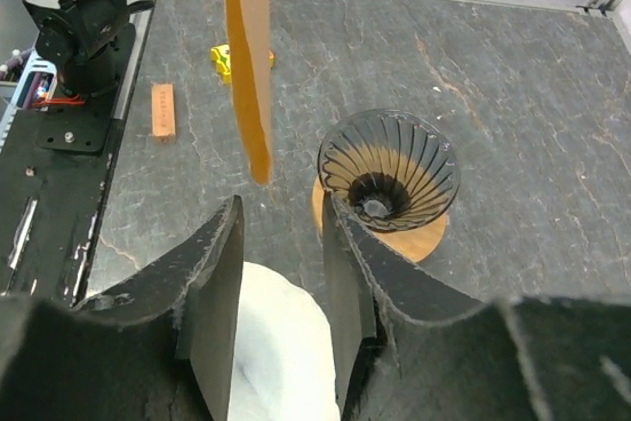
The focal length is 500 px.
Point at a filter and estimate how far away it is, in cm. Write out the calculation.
Pixel: (385, 156)
Opposite edges: (339, 122), (441, 214)
Span in the image = √((441 − 339)² + (214 − 122)²) = 137 px
Actual span ≈ 10.8 cm
Depth = focal length × actual span / span in the image = 500 × 10.8 / 137 = 39.4 cm
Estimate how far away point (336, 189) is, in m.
0.424
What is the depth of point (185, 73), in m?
0.612
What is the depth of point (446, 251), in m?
0.522
